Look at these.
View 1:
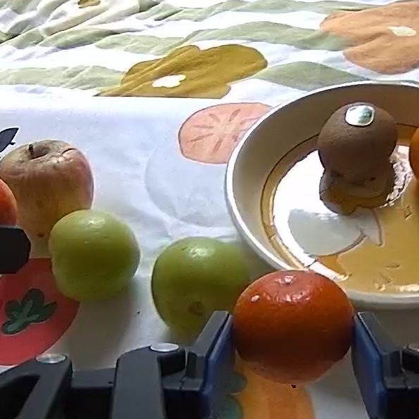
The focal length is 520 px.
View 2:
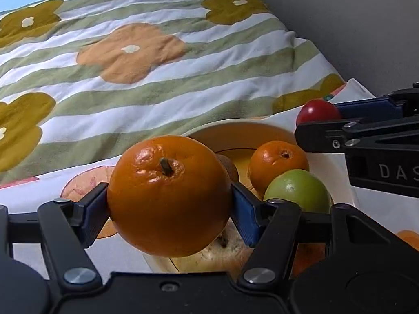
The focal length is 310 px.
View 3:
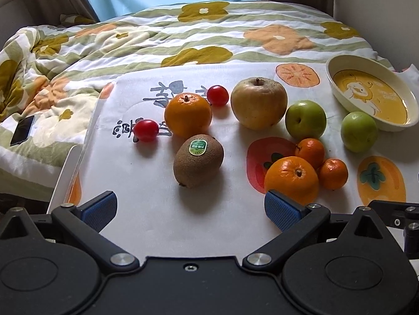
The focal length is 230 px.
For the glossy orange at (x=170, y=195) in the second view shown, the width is 2.1 in.
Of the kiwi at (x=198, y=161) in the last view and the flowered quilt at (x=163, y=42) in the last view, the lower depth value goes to the kiwi.
